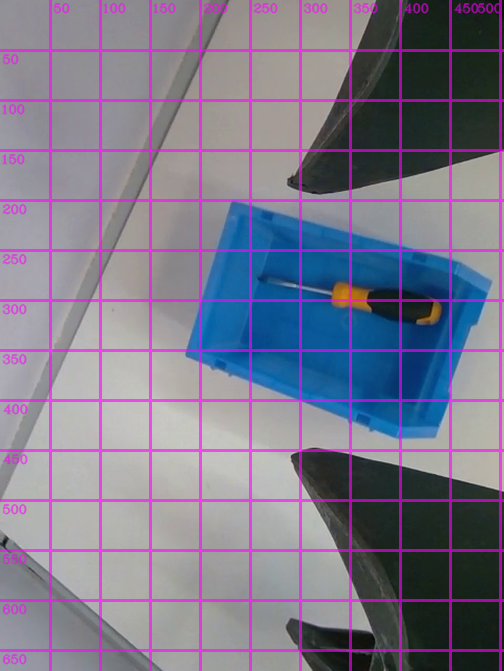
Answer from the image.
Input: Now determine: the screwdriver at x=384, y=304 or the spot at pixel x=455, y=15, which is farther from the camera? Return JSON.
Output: {"answer": "screwdriver at x=384, y=304"}
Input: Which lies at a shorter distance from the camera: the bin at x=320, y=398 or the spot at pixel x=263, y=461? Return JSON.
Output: {"answer": "bin at x=320, y=398"}
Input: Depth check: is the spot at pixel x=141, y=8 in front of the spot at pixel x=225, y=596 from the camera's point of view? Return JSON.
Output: {"answer": true}
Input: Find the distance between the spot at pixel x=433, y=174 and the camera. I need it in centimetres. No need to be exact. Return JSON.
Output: {"answer_cm": 46}
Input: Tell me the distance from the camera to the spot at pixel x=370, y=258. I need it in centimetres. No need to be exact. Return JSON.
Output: {"answer_cm": 43}
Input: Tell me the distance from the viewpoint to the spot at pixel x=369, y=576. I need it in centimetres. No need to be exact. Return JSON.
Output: {"answer_cm": 9}
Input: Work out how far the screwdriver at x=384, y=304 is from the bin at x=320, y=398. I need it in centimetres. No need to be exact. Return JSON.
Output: {"answer_cm": 12}
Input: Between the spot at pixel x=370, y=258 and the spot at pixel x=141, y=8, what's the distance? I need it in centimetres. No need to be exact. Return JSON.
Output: {"answer_cm": 34}
